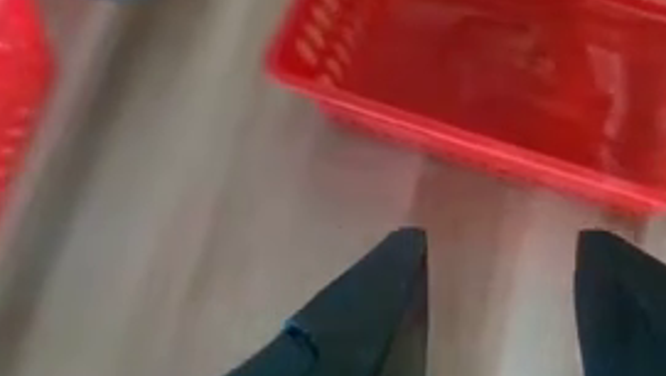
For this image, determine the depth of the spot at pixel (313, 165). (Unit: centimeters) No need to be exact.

31 cm.

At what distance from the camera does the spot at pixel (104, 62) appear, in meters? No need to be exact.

0.30 m.

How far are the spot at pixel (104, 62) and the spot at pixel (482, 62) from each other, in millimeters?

143 mm.

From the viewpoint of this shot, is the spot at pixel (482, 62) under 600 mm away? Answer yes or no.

Yes.

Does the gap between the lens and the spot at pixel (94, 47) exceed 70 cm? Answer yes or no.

No.

